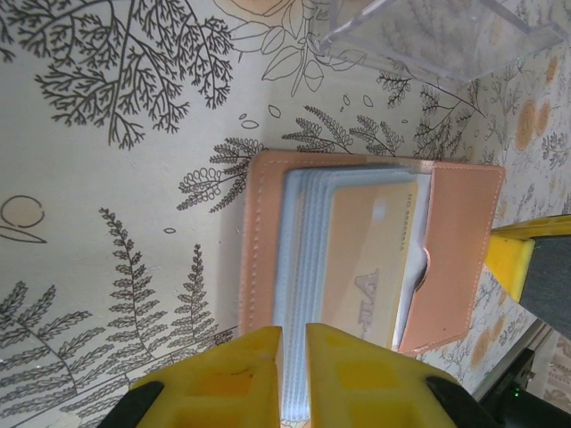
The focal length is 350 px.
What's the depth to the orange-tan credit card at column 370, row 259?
140 millimetres

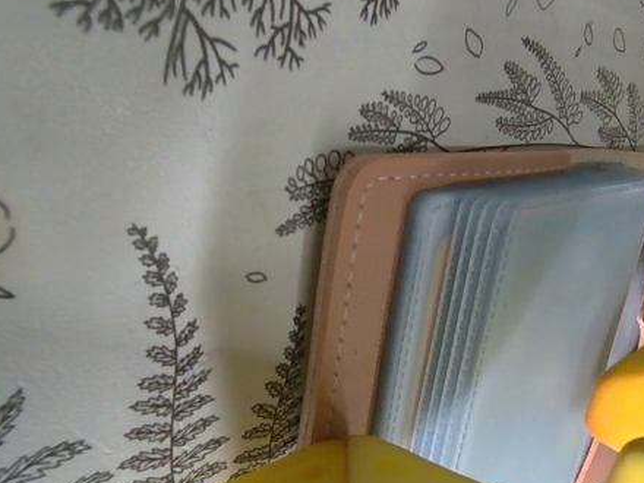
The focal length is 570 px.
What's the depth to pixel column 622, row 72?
121 millimetres

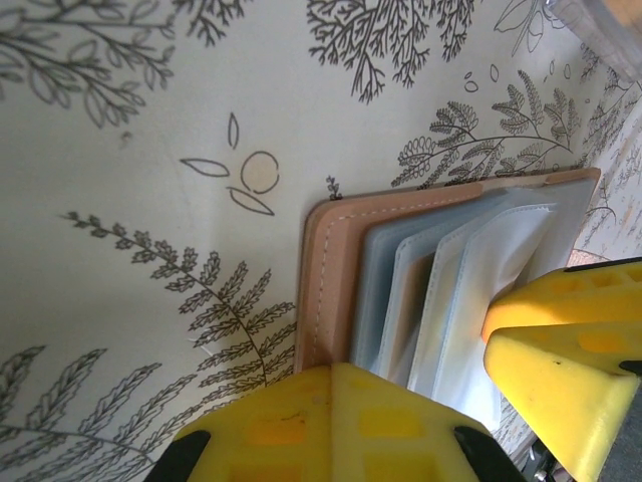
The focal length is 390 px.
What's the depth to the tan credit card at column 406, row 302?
91 millimetres

